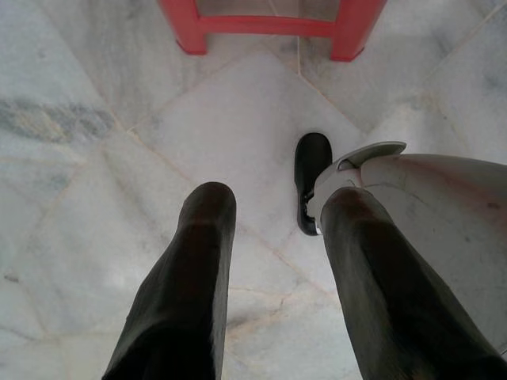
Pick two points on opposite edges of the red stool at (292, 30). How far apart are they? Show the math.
Actual size ≈ 30.6 cm
Endpoints: (174, 30), (371, 30)
Size in the image = 371 − 174 = 197 px
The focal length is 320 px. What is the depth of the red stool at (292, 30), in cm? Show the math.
Distance from the camera = focal length × actual size / size in the image = 320 × 30.6 / 197 = 49.7 cm
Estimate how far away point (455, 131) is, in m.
0.616
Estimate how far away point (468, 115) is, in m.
0.611
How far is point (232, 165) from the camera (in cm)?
64.7
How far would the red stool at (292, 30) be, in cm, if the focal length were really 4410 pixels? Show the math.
Distance from the camera = focal length × actual size / size in the image = 4410 × 30.6 / 197 = 685.0 cm
